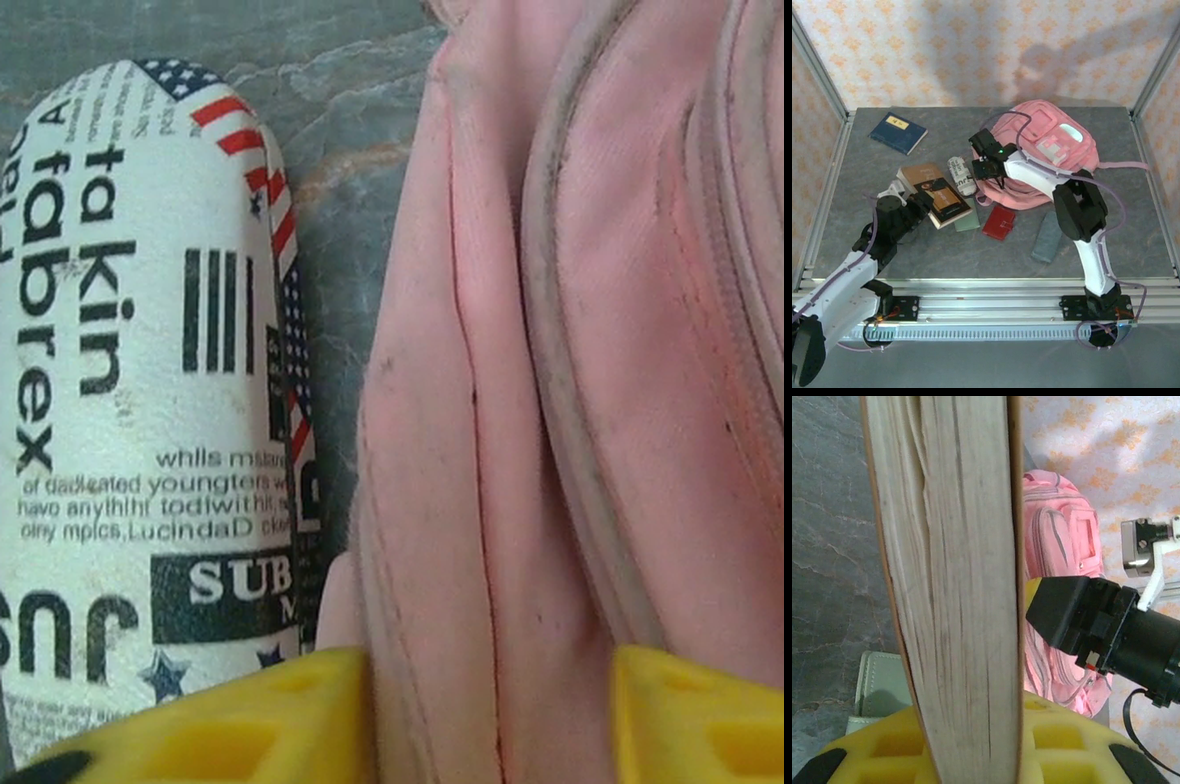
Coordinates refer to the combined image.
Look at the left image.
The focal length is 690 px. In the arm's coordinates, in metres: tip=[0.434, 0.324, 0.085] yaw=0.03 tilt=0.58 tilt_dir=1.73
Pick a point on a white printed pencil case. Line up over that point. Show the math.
White printed pencil case: at (120, 407)
Where the gripper would land: (492, 679)
Gap right in the picture ≈ -0.070 m
Gap up in the picture ≈ 0.040 m
Picture right, in the arm's axes = (cos(yaw), sin(yaw)) = (cos(0.03), sin(0.03)) = (1.000, 0.030)
Picture up, in the arm's axes = (-sin(yaw), cos(yaw)) = (-0.030, 1.000)
Move = gap right × picture right + gap up × picture up = -0.070 × (1.000, 0.030) + 0.040 × (-0.030, 1.000) = (-0.071, 0.038) m
Target = tip + move = (0.434, 0.324) + (-0.071, 0.038) = (0.363, 0.362) m
Length of the move = √((-0.071)² + 0.038²) = 0.081 m
Lined up before moving (within 0.02 m)? 0.081 ≥ 0.02, so no
